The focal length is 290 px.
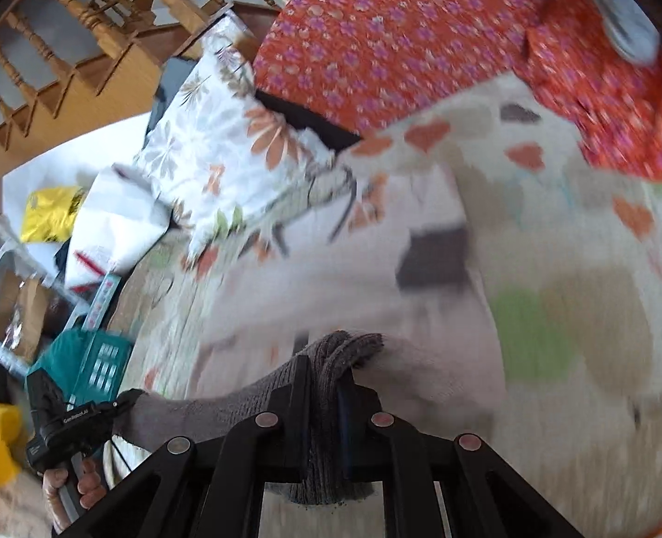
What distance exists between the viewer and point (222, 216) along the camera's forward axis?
617 mm

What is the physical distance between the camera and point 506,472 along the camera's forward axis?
48 millimetres

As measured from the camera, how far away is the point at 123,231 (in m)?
0.727

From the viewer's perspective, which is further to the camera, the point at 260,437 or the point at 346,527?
the point at 346,527

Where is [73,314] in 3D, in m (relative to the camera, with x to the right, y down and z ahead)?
(-1.005, 0.156, 0.765)

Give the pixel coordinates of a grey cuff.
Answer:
(332, 359)

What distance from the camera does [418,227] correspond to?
319 millimetres

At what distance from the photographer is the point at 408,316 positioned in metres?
0.255

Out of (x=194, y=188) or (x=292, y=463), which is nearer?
(x=292, y=463)

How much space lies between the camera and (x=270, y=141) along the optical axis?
1.713ft

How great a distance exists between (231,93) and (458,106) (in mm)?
439

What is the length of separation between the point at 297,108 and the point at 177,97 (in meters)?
0.284

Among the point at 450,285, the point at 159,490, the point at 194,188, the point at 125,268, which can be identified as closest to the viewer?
the point at 159,490

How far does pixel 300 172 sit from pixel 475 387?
1.668 ft

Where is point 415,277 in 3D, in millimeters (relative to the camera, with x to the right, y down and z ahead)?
(86, 8, 281)

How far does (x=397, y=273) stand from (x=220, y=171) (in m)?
0.463

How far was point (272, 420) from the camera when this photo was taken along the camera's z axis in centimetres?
7.3

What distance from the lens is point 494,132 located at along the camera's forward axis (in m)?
0.352
